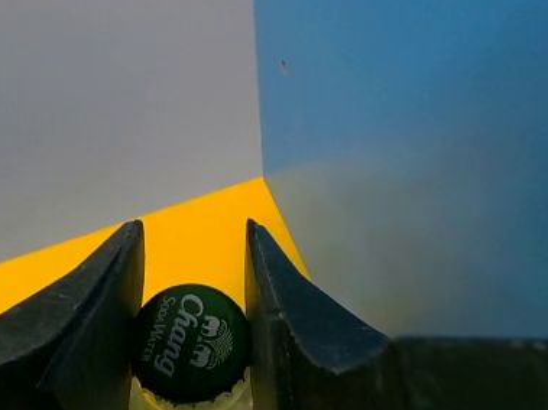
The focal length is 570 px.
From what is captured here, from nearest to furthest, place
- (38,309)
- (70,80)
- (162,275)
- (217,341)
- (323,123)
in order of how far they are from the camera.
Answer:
(38,309), (217,341), (323,123), (70,80), (162,275)

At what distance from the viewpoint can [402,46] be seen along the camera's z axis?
0.130 metres

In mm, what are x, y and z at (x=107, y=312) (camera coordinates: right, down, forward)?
(-28, 18, 95)

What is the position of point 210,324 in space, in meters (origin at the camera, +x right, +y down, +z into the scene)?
(-0.013, 0.024, 0.114)

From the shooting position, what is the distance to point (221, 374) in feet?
0.366

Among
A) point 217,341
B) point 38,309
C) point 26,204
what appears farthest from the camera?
point 26,204

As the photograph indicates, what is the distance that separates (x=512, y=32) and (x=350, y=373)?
7.3 cm

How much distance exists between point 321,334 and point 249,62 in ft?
0.684

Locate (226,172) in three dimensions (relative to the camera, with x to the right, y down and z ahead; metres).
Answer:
(-0.028, -0.019, 0.331)

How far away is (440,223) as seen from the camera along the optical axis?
0.473ft

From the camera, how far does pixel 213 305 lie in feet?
0.382

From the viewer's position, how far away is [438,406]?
0.109ft

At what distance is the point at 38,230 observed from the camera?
0.308 m

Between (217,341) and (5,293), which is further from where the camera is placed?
(5,293)

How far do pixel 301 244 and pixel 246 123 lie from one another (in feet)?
0.234

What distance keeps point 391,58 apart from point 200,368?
0.083m

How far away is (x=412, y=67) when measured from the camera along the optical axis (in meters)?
0.129

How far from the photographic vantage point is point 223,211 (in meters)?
0.337

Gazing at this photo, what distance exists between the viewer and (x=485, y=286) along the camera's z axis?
0.134m

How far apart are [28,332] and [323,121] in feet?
0.480

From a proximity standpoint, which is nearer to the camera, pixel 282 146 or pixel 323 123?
pixel 323 123

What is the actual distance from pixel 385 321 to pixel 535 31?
0.143 meters

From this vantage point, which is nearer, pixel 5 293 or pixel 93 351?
pixel 93 351
